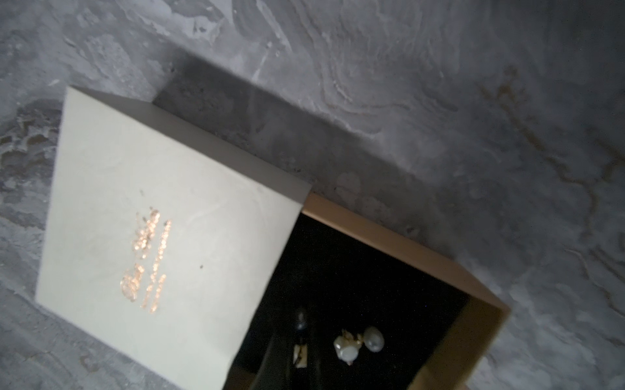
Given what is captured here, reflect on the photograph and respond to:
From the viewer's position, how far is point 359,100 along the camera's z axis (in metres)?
0.095

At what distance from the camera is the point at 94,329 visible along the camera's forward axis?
3.79 inches

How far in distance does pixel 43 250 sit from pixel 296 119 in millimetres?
122

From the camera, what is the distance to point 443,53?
0.288 ft

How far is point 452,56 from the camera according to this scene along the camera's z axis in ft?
0.287

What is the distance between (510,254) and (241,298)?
0.118 metres

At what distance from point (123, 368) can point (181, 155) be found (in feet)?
0.510

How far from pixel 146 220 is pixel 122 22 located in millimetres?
90

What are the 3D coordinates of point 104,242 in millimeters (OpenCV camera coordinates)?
(-80, 19, 88)

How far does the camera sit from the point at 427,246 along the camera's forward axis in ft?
0.334

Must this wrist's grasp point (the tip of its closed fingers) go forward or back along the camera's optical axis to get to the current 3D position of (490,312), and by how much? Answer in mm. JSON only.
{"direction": "back", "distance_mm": 17}

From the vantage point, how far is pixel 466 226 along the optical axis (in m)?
0.098

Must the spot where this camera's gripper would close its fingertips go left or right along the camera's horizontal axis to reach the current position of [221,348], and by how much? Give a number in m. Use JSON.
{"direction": "left", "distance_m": 0.033}

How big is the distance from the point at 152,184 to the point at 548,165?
157 millimetres

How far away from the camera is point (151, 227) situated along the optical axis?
0.084 m

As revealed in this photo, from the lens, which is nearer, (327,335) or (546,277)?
(327,335)

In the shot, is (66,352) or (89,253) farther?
(66,352)

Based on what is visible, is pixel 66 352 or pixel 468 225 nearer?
pixel 468 225

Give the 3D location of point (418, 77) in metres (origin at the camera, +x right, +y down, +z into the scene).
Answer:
(0.048, -0.044, 0.090)

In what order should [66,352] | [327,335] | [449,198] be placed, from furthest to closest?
[66,352] → [449,198] → [327,335]

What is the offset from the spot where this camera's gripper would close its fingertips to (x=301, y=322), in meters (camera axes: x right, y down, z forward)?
(-0.001, -0.005, -0.014)

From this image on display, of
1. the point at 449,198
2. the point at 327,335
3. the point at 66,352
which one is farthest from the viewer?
the point at 66,352

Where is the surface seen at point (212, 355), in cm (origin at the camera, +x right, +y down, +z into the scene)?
(-3.6, 6.2, 8.8)

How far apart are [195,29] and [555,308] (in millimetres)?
202

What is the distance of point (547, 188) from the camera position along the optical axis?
0.299 ft

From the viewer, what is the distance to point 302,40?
94mm

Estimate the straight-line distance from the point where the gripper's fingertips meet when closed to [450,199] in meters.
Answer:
0.080
